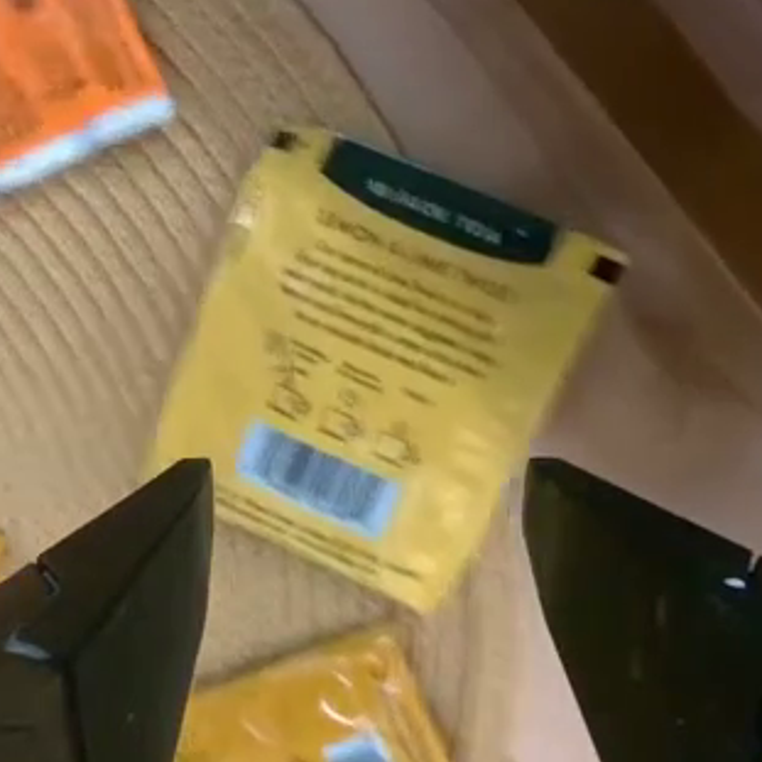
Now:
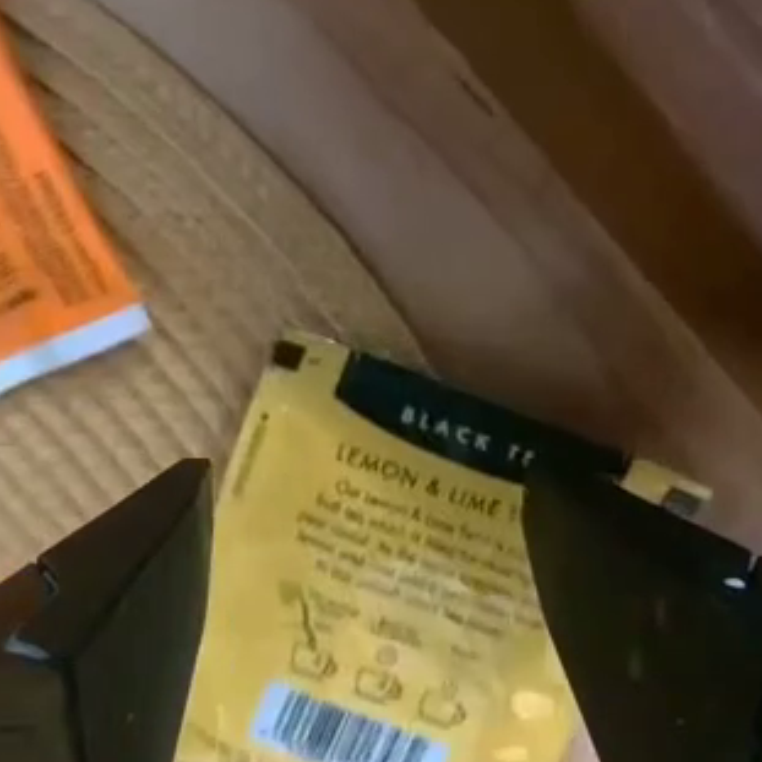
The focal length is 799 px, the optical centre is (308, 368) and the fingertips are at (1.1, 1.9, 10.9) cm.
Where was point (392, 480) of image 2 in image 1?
[362, 241]
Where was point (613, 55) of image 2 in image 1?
out of view
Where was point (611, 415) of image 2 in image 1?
[546, 193]
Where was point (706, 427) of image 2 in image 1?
[628, 207]
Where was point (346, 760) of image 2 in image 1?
[313, 495]
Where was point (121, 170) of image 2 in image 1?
out of view
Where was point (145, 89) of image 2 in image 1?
out of view
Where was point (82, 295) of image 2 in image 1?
[122, 86]
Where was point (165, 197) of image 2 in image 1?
[193, 11]
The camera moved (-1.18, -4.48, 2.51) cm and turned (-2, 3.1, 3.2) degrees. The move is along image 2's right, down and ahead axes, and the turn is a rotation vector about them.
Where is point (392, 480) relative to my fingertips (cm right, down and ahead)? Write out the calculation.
Same point in image 1: (362, 241)
Lens distortion: small
With the camera's turn undone = (362, 241) rotated by (2, -3.1, -3.2) degrees = (311, 211)
Parallax in y = 211 - 480 = -269 px
Pixels from centre = 211 - 368 = -157 px
Depth = (focal length × move down - pixels from centre × move ahead) / parallax = (799 × (-4.48) - (-157) × 2.51) / (-269) = (-3579.52 - (-394.07)) / (-269) = -3185.45 / (-269) = 11.8 cm
Right of the camera = (x - centre x) × depth / focal length = (392 - 308) × 11.8 / 799 = 1.2 cm
Down from the camera = (y - centre y) × depth / focal length = (480 - 368) × 11.8 / 799 = 1.7 cm
From the fingertips = (right, down, depth) - fingertips = (1.2, 1.7, 11.8) - (1.1, 1.9, 10.9) = (0.1, -0.2, 0.9) cm
Between the fingers? maybe
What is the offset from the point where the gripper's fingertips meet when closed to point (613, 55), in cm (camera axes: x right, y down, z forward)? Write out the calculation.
Same point in image 1: out of view, so can't triangulate
Depth by eye ≈ 10.8 cm
Right of the camera = (x - centre x) × depth / focal length = (613 - 308) × 10.8 / 799 = 4.1 cm
Down from the camera = (y - centre y) × depth / focal length = (55 - 368) × 10.8 / 799 = -4.2 cm
From the fingertips = (right, down, depth) - fingertips = (4.1, -4.2, 10.8) - (1.1, 1.9, 10.9) = (3.0, -6.1, -0.1) cm
Between the fingers? no
